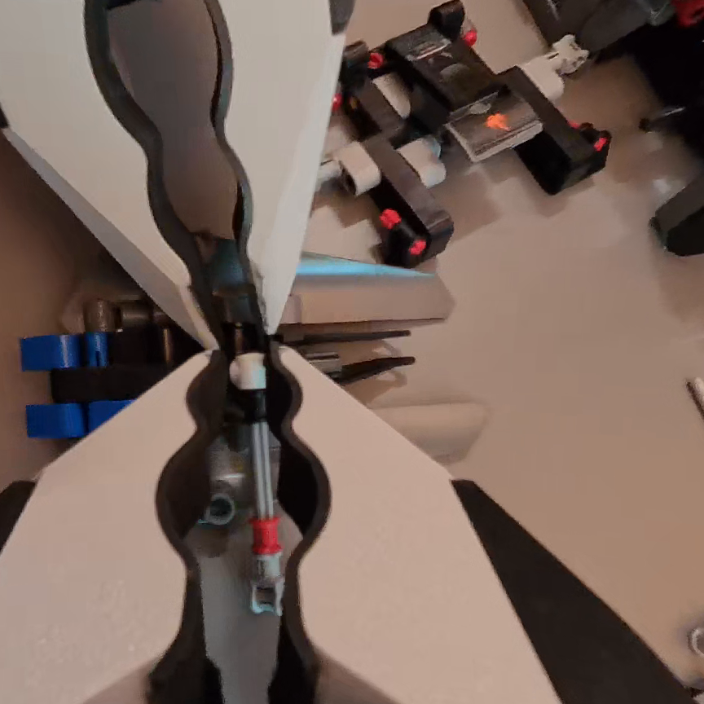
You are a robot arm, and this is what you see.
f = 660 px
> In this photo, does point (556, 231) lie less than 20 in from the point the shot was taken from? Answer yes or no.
Yes
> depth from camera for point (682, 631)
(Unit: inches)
7.2 in from the camera.
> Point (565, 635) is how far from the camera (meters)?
Point (565, 635) sits about 0.075 m away.
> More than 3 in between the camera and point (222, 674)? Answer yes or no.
Yes
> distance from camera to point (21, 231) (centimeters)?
The camera is 17.8 cm from point (21, 231).
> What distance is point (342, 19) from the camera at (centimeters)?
Looks like 12.2 cm.
